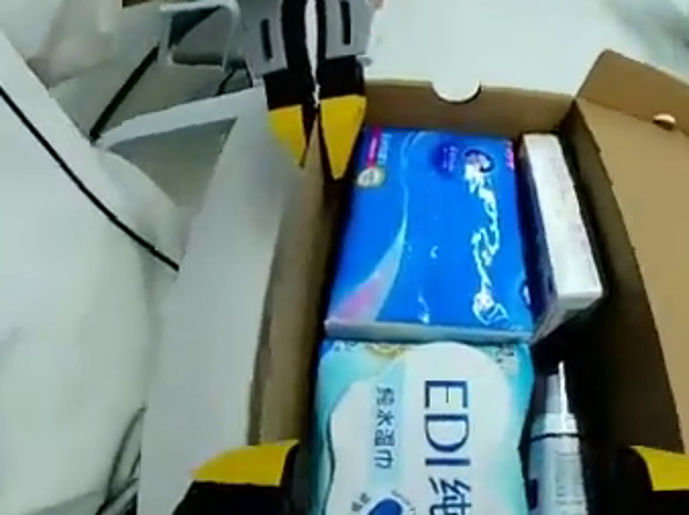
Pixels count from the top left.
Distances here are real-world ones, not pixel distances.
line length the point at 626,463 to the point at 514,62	45 centimeters
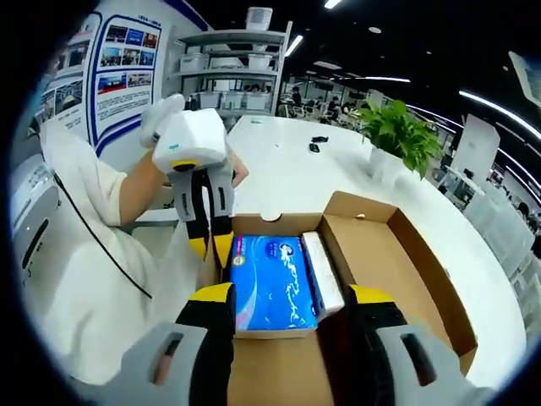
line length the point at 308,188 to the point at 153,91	223 centimeters
